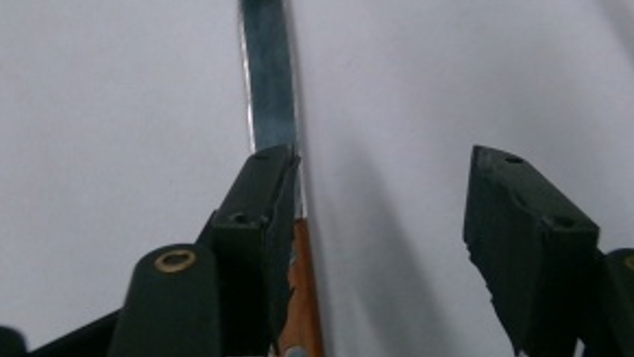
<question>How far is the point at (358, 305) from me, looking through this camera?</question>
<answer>~13.4 cm</answer>
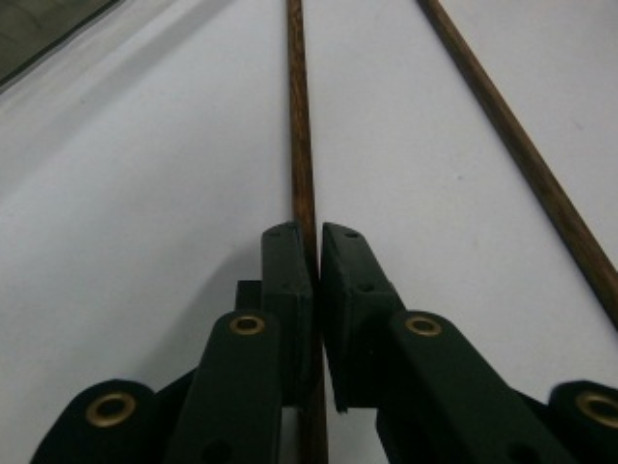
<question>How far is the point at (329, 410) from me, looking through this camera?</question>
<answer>~8.7 cm</answer>
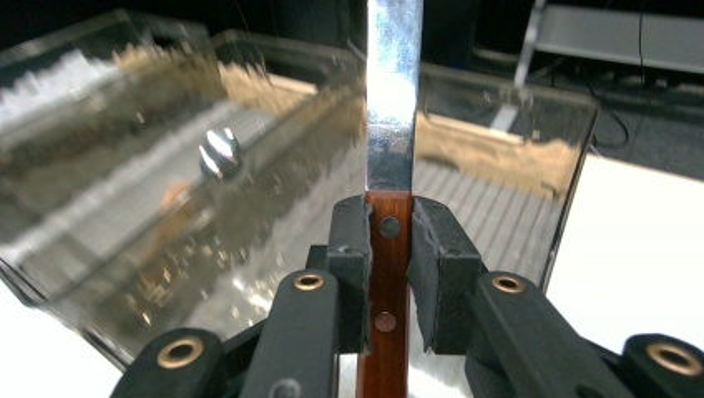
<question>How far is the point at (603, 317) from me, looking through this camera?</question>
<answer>~20.4 cm</answer>
